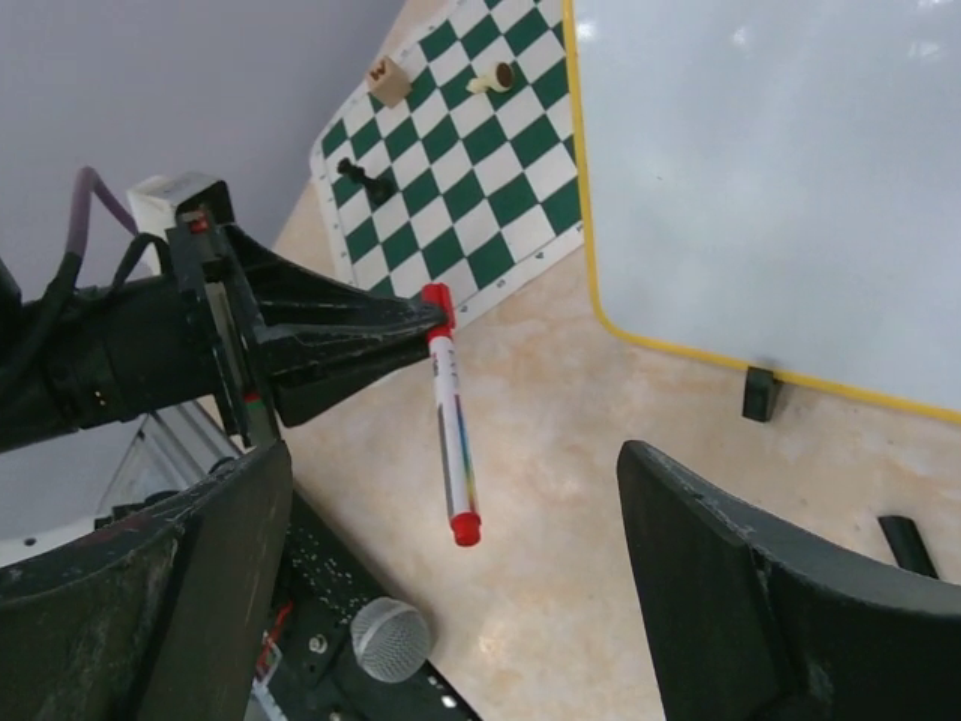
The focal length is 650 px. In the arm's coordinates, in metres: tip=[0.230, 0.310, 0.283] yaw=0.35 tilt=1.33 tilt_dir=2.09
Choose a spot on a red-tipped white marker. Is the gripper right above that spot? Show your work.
Red-tipped white marker: pixel (452, 436)
Where the gripper would land: (740, 564)
Offset right in the image ≈ -0.051 m
Offset up in the image ≈ 0.032 m
Image right, in the arm's axes = (cos(yaw), sin(yaw)) = (cos(0.35), sin(0.35)) = (0.939, 0.343)
Image up, in the arm's axes = (-sin(yaw), cos(yaw)) = (-0.343, 0.939)
Move = offset right × image right + offset up × image up = -0.051 × (0.939, 0.343) + 0.032 × (-0.343, 0.939) = (-0.059, 0.013) m
New position = tip + move = (0.230, 0.310) + (-0.059, 0.013) = (0.171, 0.323) m
Length of the move = √((-0.059)² + 0.013²) = 0.060 m
Lined up (within 0.02 m)? 0.060 ≥ 0.02, so no
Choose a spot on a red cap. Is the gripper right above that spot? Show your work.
Red cap: pixel (466, 524)
Where the gripper would land: (740, 564)
Offset right in the image ≈ -0.039 m
Offset up in the image ≈ -0.003 m
Image right, in the arm's axes = (cos(yaw), sin(yaw)) = (cos(0.35), sin(0.35)) = (0.939, 0.343)
Image up, in the arm's axes = (-sin(yaw), cos(yaw)) = (-0.343, 0.939)
Move = offset right × image right + offset up × image up = -0.039 × (0.939, 0.343) + (-0.003) × (-0.343, 0.939) = (-0.036, -0.016) m
New position = tip + move = (0.230, 0.310) + (-0.036, -0.016) = (0.194, 0.294) m
Length of the move = √((-0.036)² + (-0.016)²) = 0.039 m
Lined up (within 0.02 m)? 0.039 ≥ 0.02, so no
